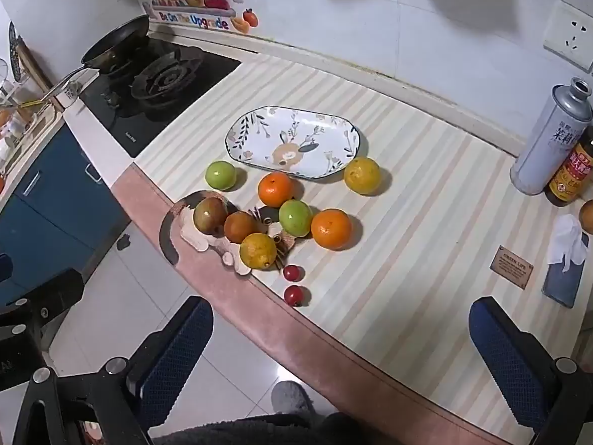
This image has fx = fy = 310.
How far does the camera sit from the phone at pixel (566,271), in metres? 0.426
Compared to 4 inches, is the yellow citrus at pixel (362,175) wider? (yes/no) no
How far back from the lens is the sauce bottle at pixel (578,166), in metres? 0.407
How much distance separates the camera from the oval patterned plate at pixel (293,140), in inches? 24.2
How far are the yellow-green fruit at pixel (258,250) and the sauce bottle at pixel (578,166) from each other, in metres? 0.547
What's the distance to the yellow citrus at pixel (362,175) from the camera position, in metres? 0.504
